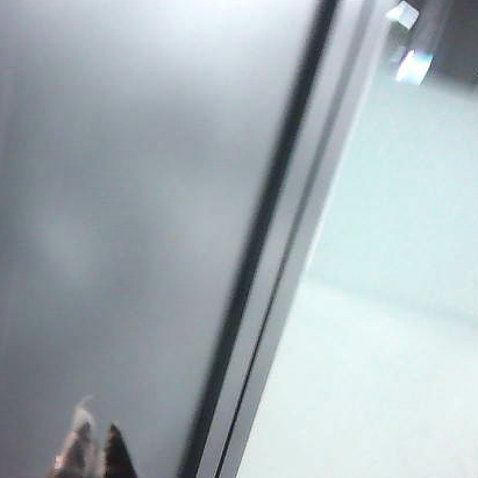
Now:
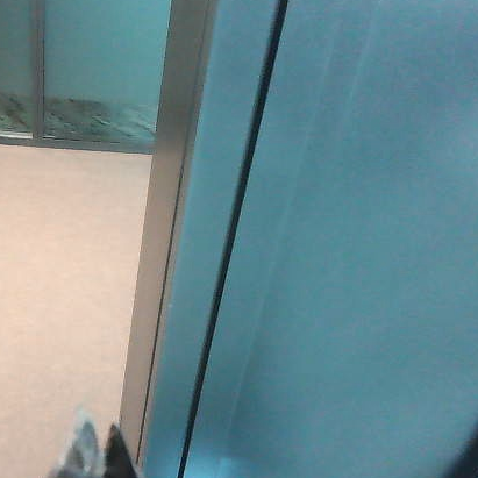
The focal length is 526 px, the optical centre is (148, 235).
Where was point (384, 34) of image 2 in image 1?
[14, 328]
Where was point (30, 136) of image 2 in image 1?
out of view
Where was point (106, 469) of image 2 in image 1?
on the gripper
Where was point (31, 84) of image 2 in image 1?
out of view
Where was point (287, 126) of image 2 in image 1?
out of view
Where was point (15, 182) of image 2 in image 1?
out of view
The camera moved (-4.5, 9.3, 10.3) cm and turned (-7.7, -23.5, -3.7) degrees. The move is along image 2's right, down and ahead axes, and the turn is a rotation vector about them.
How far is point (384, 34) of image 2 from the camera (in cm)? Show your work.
Same point in image 1: (14, 328)
Lens distortion: small
Without the rotation = (14, 328) rotated by (7.7, 23.5, 3.7) degrees = (230, 253)
Parallax in y = 253 − 34 = 219 px
Pixels from centre = 253 − 235 = 18 px
Depth = (focal length × move down − pixels from centre × move ahead) ÷ parallax = (526 × 9.3 − 18 × 10.3) ÷ 219 = (4891.8 − 185.4) ÷ 219 = 4706.4 ÷ 219 = 21.5 cm
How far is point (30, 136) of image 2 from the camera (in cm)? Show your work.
Same point in image 1: out of view, so can't triangulate
Depth by eye ≈ 261.7 cm
